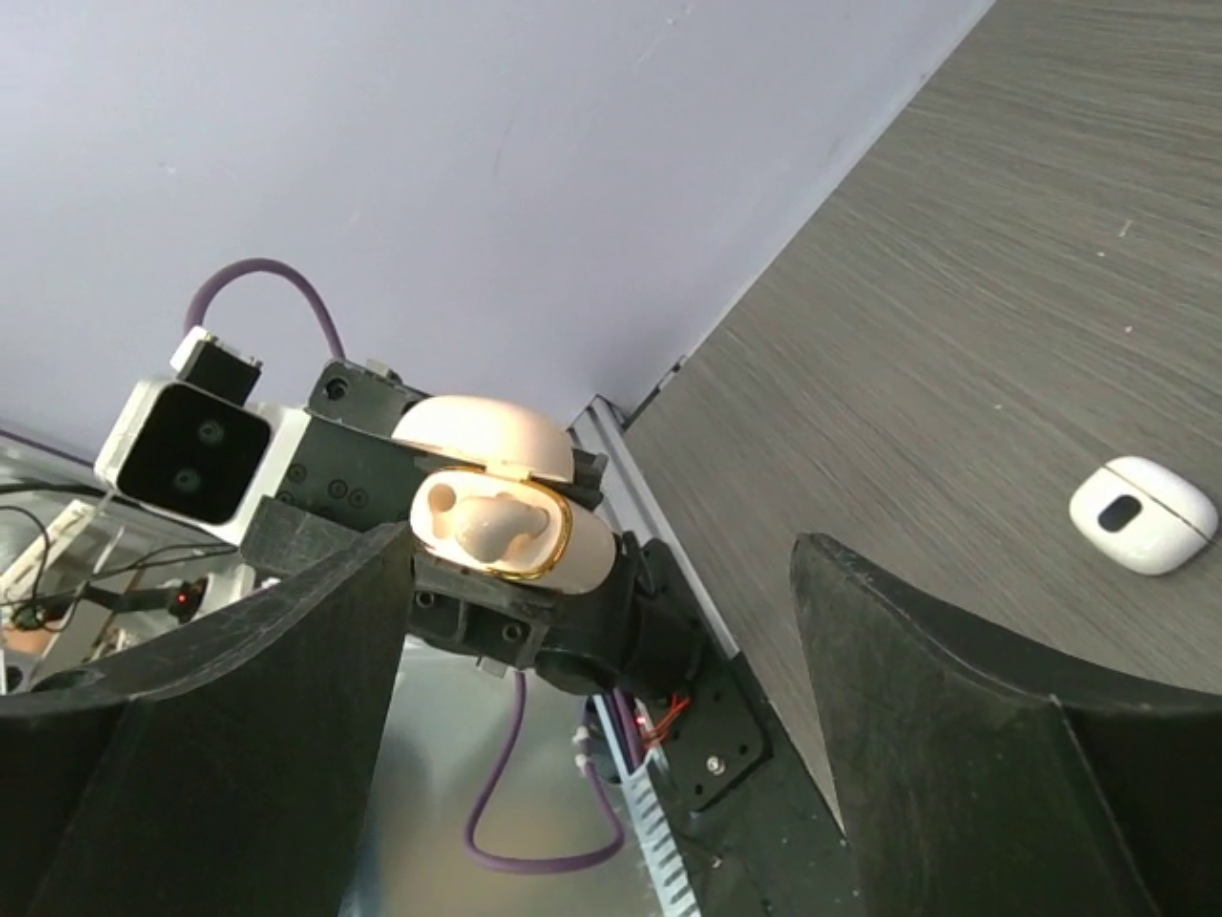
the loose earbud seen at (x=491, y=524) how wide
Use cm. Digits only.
1.7
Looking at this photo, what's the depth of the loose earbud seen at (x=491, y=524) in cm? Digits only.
16.1
